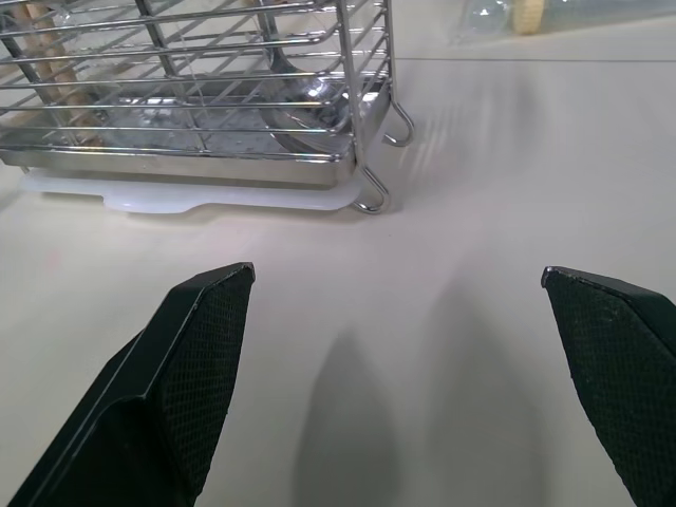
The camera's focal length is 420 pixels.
Question: What is the depth value of the surface at (310, 368)?
Answer: 5.0 inches

Question: Which lies at a shorter distance from the camera: the surface at (506, 477) or the surface at (459, 210)?
Answer: the surface at (506, 477)

Question: how about the surface at (337, 148), is it farther than 10 inches from the camera
Answer: no

Question: If you stretched a string from the surface at (171, 231) straight to the surface at (243, 176), how long would it be?
Answer: 1.7 inches

